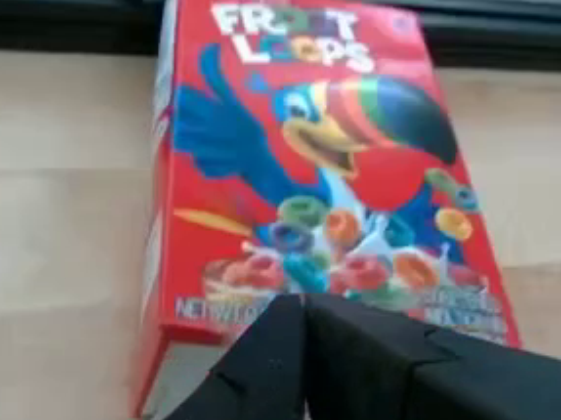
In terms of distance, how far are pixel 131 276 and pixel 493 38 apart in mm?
190

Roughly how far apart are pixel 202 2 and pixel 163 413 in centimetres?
11.4

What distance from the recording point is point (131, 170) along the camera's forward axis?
19.9cm

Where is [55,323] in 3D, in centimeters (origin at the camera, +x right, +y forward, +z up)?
(-5.7, 15.8, -2.9)

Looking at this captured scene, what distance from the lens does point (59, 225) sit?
17.8 centimetres

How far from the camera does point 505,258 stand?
219mm

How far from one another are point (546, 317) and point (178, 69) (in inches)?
5.42

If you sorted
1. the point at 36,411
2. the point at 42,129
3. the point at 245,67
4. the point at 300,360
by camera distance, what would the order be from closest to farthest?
the point at 300,360, the point at 36,411, the point at 245,67, the point at 42,129

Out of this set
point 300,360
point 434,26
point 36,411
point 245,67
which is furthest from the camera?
point 434,26

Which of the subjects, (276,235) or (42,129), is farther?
(42,129)

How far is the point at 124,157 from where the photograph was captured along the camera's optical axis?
20.4 centimetres

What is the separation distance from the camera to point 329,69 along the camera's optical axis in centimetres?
18.2

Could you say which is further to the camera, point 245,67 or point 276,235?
point 245,67

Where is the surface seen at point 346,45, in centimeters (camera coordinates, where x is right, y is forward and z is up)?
(2.0, 19.2, 4.9)

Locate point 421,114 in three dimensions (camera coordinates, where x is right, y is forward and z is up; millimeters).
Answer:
(39, 180, 27)

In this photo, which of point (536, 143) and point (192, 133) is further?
point (536, 143)

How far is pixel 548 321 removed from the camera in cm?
20.4

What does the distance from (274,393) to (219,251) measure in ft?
0.21

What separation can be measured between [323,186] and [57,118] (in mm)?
105

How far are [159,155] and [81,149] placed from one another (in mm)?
57

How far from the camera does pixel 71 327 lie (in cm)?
15.8

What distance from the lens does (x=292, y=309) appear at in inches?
3.74

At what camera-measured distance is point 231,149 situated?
149 mm
